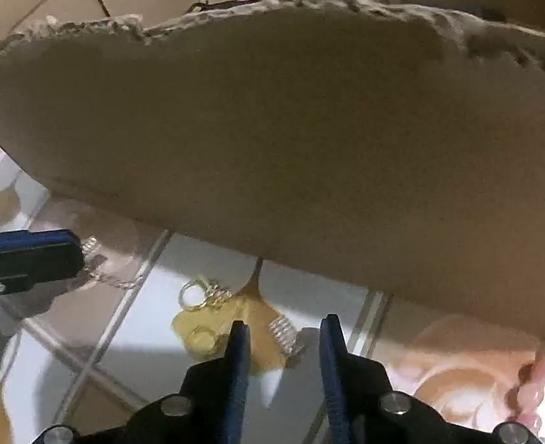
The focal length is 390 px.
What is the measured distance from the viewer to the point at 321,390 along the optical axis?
0.411ft

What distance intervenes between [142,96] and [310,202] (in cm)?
5.1

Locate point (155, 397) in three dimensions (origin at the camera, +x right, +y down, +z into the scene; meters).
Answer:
(-0.045, 0.067, 0.135)

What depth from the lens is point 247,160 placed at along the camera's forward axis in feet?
0.321

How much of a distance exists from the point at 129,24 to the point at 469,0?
0.804ft

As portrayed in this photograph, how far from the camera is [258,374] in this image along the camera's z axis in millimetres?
133

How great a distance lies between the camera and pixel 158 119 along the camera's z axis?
0.307 feet

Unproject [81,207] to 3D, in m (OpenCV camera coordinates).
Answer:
(-0.105, -0.009, 0.198)

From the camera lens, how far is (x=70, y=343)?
15.5 cm

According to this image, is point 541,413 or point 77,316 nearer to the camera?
point 541,413

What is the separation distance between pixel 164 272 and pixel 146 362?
0.130 feet

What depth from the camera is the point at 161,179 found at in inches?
5.03

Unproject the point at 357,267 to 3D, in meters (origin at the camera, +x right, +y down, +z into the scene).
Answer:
(0.028, 0.015, 0.128)

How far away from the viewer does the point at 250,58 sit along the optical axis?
64mm

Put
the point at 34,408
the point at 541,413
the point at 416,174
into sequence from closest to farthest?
the point at 416,174 → the point at 541,413 → the point at 34,408

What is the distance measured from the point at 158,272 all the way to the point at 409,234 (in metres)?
0.110

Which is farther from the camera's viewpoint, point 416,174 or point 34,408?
point 34,408

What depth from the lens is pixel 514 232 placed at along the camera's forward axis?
7.9 centimetres

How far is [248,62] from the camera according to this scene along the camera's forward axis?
0.065 metres

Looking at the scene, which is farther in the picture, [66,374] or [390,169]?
[66,374]

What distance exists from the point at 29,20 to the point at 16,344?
0.578 feet

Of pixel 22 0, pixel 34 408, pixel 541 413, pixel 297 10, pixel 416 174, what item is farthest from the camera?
pixel 22 0

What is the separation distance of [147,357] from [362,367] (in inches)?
3.58
